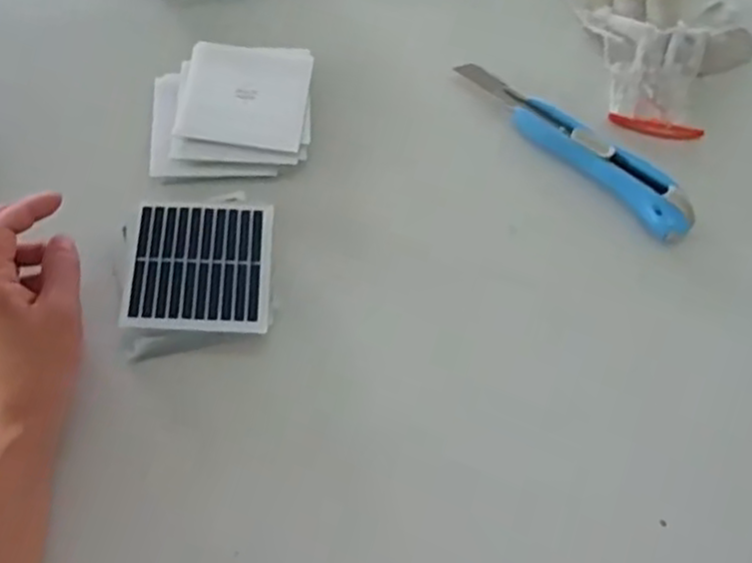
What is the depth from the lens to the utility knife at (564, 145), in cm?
52.0
